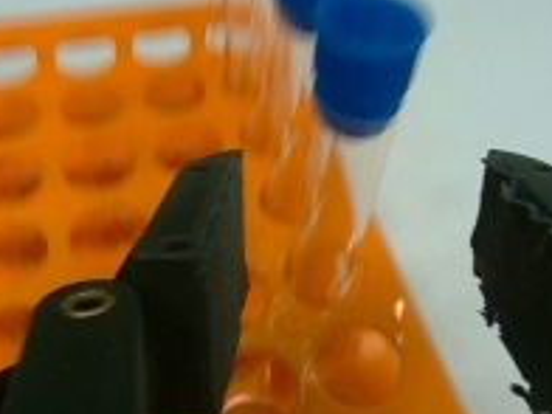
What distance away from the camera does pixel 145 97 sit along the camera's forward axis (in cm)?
17.4

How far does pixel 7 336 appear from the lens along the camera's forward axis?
0.444 ft

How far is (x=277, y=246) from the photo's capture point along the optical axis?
14.5 cm

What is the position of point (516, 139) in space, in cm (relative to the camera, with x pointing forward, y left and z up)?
(23.6, -9.5, 2.7)

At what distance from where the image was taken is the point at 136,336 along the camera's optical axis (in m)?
0.066

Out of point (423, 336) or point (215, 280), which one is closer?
point (215, 280)

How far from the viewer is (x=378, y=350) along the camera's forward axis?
130 millimetres

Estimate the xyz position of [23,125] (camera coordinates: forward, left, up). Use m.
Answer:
(0.172, 0.070, 0.023)

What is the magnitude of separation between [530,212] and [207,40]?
133 millimetres

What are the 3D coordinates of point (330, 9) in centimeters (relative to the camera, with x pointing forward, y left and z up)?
(8.7, -0.8, 2.8)

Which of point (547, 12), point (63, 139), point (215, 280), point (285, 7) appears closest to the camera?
point (215, 280)

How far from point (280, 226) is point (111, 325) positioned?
0.082m

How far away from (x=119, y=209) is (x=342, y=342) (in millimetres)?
62

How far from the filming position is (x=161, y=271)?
7.4cm

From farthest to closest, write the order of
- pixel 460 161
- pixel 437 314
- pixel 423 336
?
1. pixel 460 161
2. pixel 437 314
3. pixel 423 336

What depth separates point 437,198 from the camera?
0.217m

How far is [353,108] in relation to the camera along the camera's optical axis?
0.300 feet

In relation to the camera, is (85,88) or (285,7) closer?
(285,7)

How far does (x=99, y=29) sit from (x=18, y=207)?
0.068 metres

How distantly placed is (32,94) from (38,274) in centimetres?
5.9

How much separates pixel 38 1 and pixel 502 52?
211 millimetres

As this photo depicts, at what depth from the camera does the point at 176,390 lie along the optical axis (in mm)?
80

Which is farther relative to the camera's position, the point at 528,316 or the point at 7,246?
the point at 7,246
